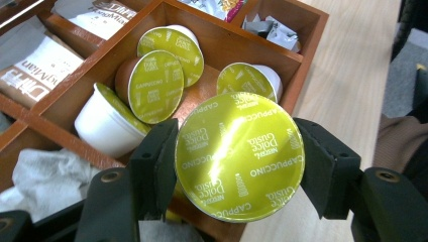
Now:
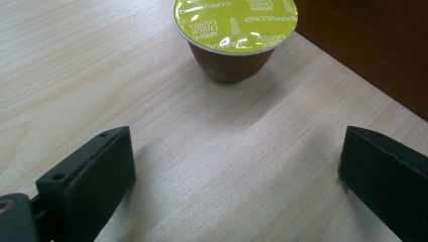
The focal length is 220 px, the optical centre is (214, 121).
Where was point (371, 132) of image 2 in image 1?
on the gripper
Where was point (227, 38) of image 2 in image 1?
moved
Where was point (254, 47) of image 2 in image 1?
moved
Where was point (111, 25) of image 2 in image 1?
out of view
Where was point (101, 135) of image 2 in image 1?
on the gripper
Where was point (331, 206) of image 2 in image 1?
out of view
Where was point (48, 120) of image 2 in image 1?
out of view
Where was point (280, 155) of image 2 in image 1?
out of view
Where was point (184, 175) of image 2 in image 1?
out of view
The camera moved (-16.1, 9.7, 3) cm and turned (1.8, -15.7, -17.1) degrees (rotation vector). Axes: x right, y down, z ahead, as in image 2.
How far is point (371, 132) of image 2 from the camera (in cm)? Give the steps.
Match in image 1: it moves with the camera, so can't triangulate
Depth by eye ≈ 7.8 cm
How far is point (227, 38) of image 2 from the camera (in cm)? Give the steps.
Match in image 1: it moved, so can't triangulate
Depth by eye ≈ 8.8 cm
